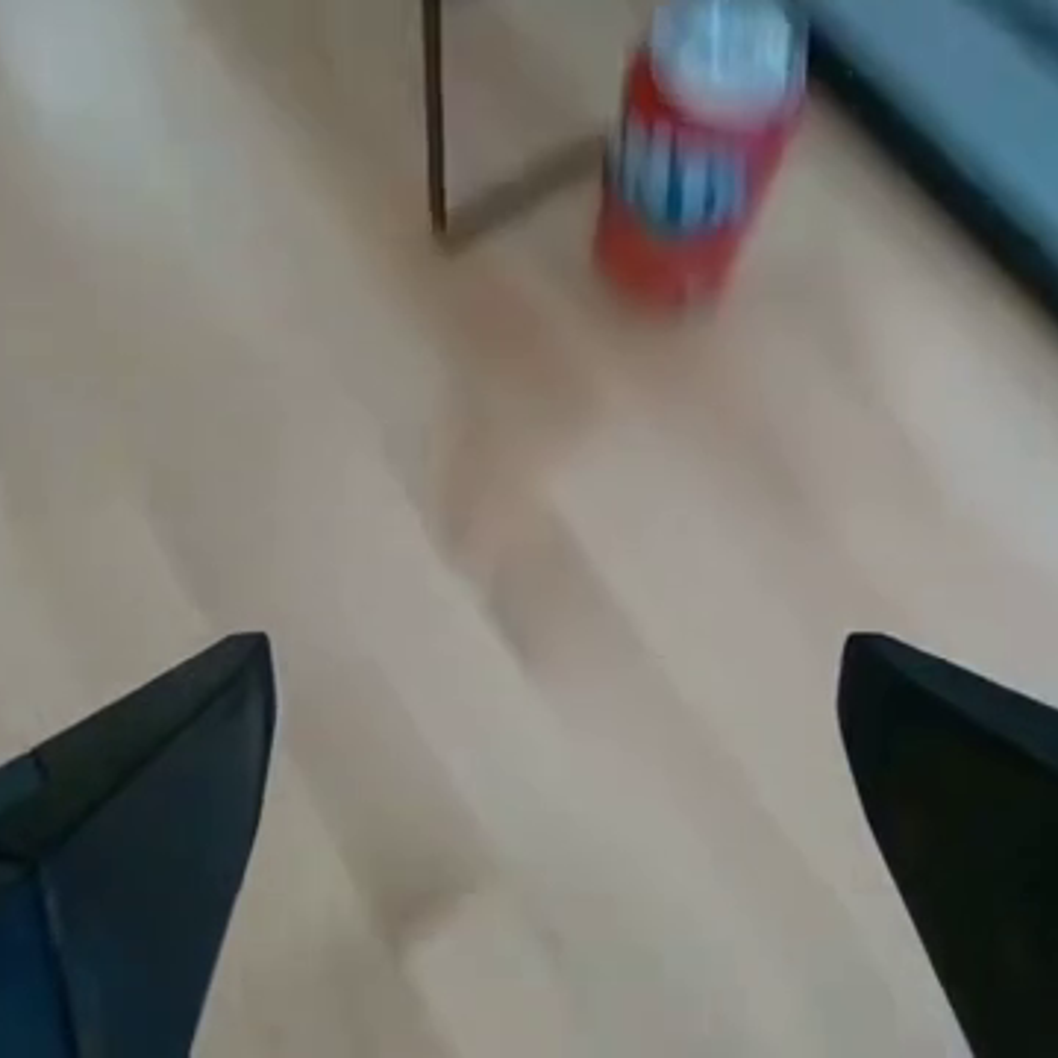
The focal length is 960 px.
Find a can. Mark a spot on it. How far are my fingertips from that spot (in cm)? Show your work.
Where the fingertips would meet: at (566, 692), depth ≈ 10.9 cm
Can: at (715, 92), depth ≈ 32.2 cm
Ahead = object depth - fingertip depth = 32.2 - 10.9 = 21.3 cm
Right of the fingertips ≈ 7.1 cm
Down from the fingertips ≈ -16.6 cm
Total distance = √(ahead² + right² + down²) = √(21.3² + 7.1² + (-16.6)²) = 27.9 cm
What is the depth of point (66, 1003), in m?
0.062
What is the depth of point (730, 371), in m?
0.422
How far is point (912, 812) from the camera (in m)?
0.094
